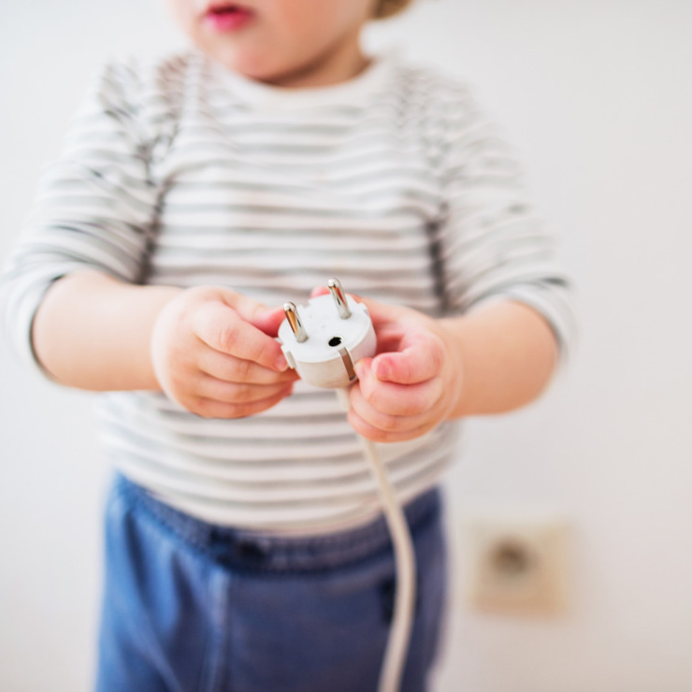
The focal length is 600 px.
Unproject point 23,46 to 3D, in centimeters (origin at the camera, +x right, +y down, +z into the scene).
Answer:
(-34, -31, 63)

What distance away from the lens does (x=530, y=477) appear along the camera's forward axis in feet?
2.19

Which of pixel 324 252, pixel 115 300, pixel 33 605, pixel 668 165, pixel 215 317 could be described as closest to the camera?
pixel 215 317

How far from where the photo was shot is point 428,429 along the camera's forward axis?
323 millimetres

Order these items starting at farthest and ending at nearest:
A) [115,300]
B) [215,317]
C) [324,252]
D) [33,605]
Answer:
[33,605] > [324,252] > [115,300] > [215,317]

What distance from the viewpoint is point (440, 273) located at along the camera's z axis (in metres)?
0.50

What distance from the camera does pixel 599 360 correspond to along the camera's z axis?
2.08ft

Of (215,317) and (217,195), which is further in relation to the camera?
(217,195)

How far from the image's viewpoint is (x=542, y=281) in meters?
0.45

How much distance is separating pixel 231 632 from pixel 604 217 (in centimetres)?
52

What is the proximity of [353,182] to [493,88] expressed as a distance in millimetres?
250

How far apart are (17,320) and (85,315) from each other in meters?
0.06

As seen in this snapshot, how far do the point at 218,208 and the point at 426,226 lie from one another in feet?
0.55

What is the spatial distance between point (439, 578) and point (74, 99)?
60 cm

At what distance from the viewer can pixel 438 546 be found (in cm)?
55

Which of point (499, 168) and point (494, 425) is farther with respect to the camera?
point (494, 425)

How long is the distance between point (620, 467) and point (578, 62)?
42cm

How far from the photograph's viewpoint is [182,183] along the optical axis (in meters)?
0.45

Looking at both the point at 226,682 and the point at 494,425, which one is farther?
the point at 494,425

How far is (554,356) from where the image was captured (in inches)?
17.1

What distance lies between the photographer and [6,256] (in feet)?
2.09

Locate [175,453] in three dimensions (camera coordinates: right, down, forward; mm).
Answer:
(-129, 81, 457)

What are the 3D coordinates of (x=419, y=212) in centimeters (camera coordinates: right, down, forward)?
(6, -10, 47)
